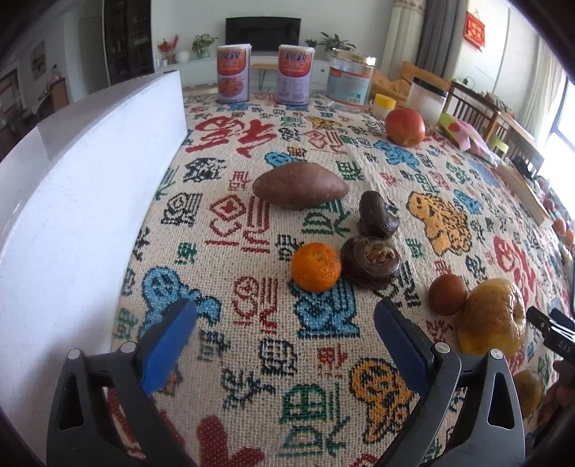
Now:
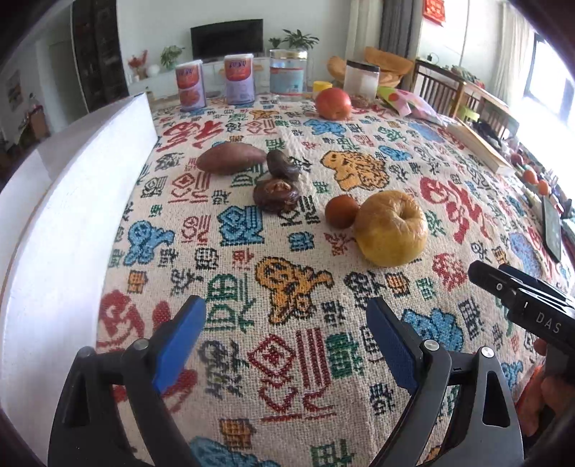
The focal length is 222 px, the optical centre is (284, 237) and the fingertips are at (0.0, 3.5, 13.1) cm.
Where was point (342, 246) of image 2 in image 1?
[441, 338]
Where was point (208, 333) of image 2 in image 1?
[285, 460]
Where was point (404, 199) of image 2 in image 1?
[516, 295]
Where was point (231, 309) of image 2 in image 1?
[318, 431]
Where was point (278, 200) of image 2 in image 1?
[384, 276]
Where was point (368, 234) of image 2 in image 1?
[486, 339]
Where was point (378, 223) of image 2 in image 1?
[500, 330]
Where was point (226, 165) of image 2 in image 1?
[300, 198]
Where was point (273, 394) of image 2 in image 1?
out of view
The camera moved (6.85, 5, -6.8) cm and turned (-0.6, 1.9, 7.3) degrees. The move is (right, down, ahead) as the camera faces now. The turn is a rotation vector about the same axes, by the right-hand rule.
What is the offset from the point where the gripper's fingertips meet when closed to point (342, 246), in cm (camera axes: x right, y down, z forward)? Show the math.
Same point in image 1: (441, 338)
Lens distortion: too large to triangulate
Depth ≈ 19.4 cm
Right of the camera = (x − centre x) × depth / focal length = (342 − 284) × 19.4 / 222 = 5.1 cm
Down from the camera = (y − centre y) × depth / focal length = (246 − 237) × 19.4 / 222 = 0.8 cm
Offset = (right, down, depth) − fingertips = (5.1, 0.8, 19.4) − (0.0, 3.5, 13.1) = (5.1, -2.7, 6.3) cm
Would the fingertips close on that exact spot? no
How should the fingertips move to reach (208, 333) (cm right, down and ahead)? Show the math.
Same point in image 1: (285, 460)
Lens distortion: too large to triangulate
Depth ≈ 14.4 cm
Right of the camera ≈ -5.5 cm
Down from the camera ≈ 7.0 cm
Offset = (right, down, depth) − fingertips = (-5.5, 7.0, 14.4) − (0.0, 3.5, 13.1) = (-5.5, 3.5, 1.3) cm
Would the fingertips close on that exact spot? no
